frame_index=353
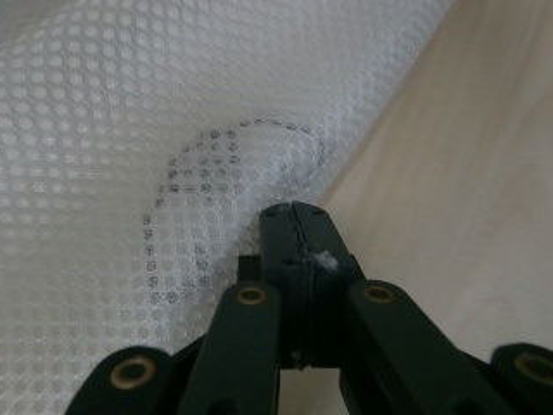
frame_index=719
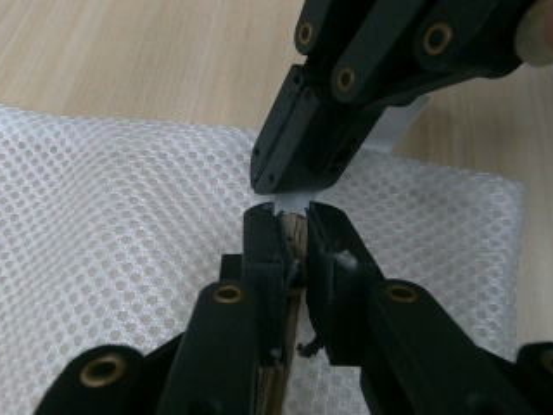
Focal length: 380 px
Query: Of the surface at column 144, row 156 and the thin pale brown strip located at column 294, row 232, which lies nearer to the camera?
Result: The thin pale brown strip located at column 294, row 232
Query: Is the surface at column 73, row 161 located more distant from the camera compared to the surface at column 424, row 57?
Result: Yes
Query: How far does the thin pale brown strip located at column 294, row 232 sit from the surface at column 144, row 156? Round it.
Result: Roughly 0.07 metres
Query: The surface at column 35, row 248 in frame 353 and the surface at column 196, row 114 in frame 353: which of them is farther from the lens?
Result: The surface at column 196, row 114 in frame 353
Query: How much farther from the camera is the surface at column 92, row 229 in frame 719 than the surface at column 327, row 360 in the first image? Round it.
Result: 0.04 metres
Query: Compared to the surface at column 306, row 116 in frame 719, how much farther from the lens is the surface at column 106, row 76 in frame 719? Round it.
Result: Roughly 0.06 metres
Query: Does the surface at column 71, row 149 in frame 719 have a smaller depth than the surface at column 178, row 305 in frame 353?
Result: No
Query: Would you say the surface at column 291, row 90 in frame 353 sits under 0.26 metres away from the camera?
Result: Yes
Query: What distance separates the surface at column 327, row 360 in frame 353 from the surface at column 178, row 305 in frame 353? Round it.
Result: Roughly 0.04 metres
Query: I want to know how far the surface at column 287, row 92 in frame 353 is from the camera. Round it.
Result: Roughly 0.13 metres
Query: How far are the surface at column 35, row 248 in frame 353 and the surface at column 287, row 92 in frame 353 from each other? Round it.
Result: Roughly 0.09 metres
